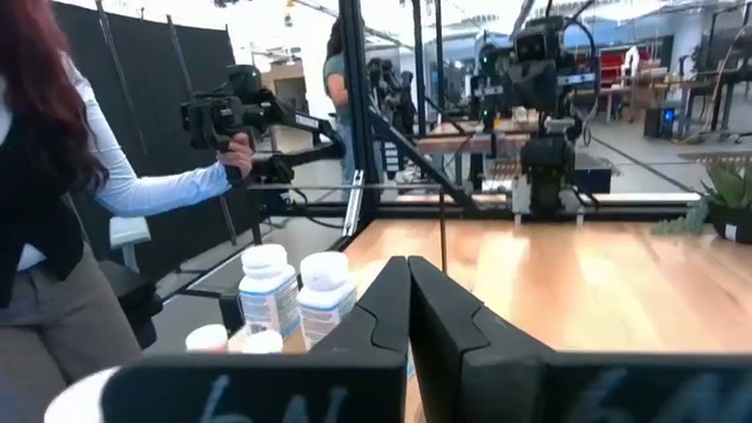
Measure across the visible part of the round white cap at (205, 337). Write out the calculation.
Real size ≈ 2.7 cm
Endpoints: (186, 337), (227, 337)
Size in the image = 227 − 186 = 41 px
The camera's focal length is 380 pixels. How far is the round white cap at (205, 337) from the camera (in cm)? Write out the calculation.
Distance = focal length × real size / size in the image = 380 × 2.7 / 41 = 25.0 cm
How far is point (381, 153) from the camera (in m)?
0.834
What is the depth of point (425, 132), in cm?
228.0
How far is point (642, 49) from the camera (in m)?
5.175
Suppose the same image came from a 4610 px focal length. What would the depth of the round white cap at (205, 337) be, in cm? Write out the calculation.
Distance = focal length × real size / size in the image = 4610 × 2.7 / 41 = 303.6 cm
